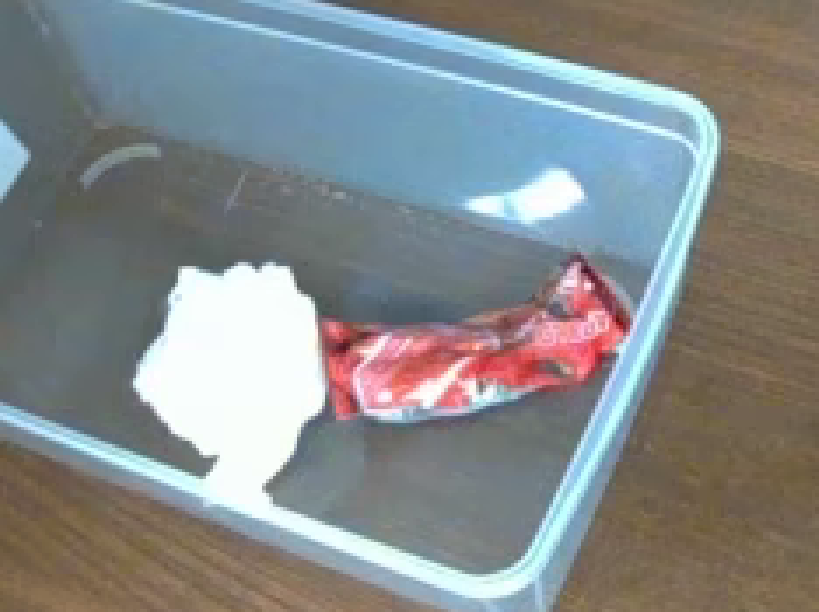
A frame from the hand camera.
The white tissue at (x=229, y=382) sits 44 centimetres from the camera.
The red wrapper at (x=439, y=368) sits 43 centimetres from the camera.
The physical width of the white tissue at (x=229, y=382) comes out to 8 centimetres.
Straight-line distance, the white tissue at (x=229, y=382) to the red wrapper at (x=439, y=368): 8 centimetres.
